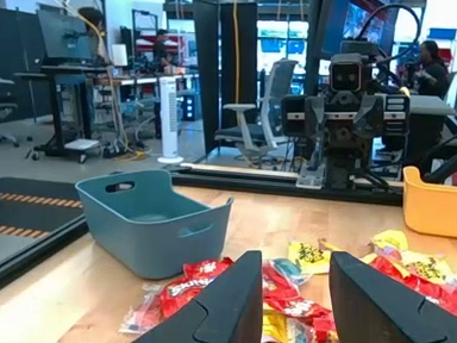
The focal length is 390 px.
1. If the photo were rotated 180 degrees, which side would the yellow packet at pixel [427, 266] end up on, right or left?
left
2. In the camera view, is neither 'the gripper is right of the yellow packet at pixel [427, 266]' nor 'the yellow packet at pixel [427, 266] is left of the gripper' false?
no
